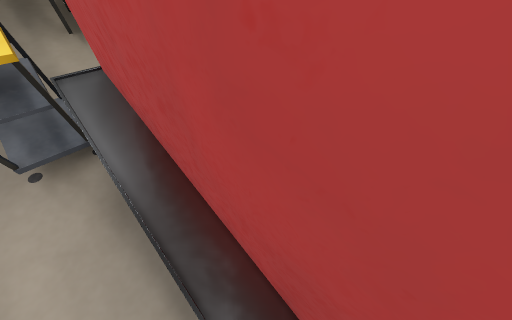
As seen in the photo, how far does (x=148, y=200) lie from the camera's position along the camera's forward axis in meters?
0.737

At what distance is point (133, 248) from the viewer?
1329 millimetres

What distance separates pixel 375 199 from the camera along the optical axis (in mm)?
156

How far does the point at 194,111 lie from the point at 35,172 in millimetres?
1994

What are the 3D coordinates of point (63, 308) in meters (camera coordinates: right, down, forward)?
(-1.148, 0.886, 1.110)

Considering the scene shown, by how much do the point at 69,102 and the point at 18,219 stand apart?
3.577ft

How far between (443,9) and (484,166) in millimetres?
80

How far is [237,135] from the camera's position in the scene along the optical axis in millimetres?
278

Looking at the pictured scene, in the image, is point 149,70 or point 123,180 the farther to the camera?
point 123,180

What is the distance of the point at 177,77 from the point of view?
1.087ft

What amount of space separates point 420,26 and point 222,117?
0.768 feet

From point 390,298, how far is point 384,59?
25.0cm

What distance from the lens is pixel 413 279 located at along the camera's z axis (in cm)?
17.0

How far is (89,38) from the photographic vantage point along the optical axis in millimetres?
835

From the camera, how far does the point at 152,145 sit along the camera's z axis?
2.851ft

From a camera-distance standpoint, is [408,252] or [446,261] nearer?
[446,261]

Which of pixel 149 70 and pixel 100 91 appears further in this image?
pixel 100 91

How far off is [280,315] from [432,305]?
596 millimetres

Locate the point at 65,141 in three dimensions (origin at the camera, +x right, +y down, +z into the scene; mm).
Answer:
(-1517, -147, 1481)

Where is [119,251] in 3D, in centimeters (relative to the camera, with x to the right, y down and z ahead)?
(-95.7, 64.2, 130.5)

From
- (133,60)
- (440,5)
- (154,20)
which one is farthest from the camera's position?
(133,60)

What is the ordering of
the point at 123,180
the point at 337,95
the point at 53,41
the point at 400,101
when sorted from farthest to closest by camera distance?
the point at 53,41 → the point at 123,180 → the point at 337,95 → the point at 400,101

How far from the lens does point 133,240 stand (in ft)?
4.443
